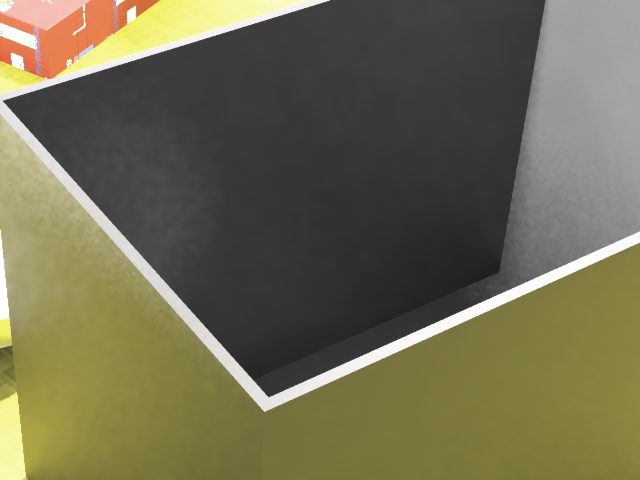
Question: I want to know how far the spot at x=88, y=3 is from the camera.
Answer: Estimated at 100.1 centimeters.

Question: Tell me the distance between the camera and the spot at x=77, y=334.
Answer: Depth: 59.3 centimeters.

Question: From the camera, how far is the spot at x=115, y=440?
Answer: About 59.8 centimeters from the camera.

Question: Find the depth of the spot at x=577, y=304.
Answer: Around 54.2 centimeters.

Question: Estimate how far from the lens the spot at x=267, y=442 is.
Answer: Depth: 47.7 centimeters.

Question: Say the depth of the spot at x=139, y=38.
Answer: I'd say 104.2 centimeters.

